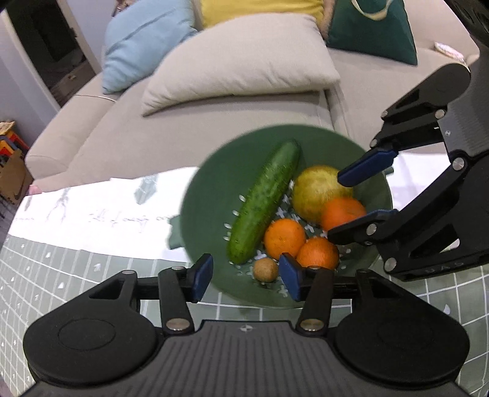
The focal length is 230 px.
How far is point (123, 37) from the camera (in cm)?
62.5
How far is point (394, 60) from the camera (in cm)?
42.0
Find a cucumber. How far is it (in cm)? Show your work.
Pixel: (265, 194)
Endpoints: (232, 262), (292, 140)
Span in the image = √((292 − 232)² + (262 − 140)²) = 136 px
Physical span ≈ 15.0 cm
Depth = focal length × physical span ÷ span in the image = 230 × 15.0 ÷ 136 = 25.4 cm
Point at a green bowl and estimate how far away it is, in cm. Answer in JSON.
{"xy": [228, 174], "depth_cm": 26.1}
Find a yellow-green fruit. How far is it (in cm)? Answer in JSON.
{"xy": [316, 185], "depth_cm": 21.8}
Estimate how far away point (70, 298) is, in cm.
27.0
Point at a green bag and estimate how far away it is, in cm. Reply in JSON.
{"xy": [359, 28], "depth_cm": 39.0}
